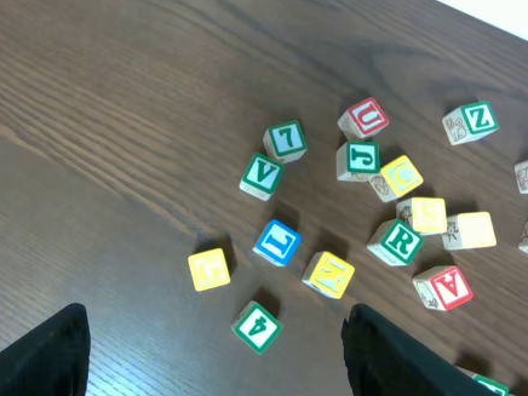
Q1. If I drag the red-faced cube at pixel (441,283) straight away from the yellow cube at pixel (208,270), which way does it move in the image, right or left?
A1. right

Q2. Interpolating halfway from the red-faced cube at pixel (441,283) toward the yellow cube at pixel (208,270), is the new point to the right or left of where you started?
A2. left

